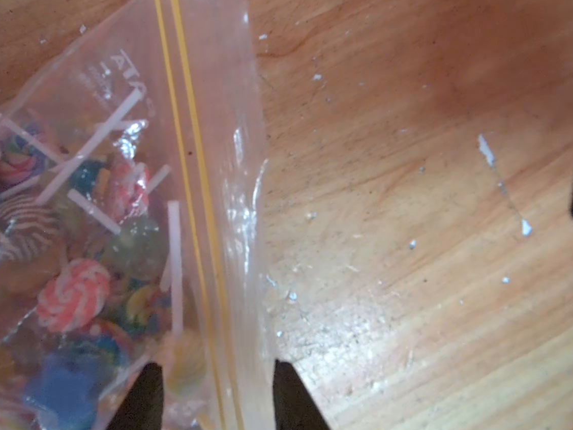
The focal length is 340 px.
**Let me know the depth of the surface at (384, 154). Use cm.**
about 15.0 centimetres

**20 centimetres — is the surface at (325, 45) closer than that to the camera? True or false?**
true

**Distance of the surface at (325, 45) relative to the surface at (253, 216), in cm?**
about 7.2 centimetres

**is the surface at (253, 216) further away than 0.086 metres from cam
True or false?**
true

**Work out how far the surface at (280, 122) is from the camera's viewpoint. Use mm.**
about 140 millimetres

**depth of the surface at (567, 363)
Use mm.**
about 169 millimetres

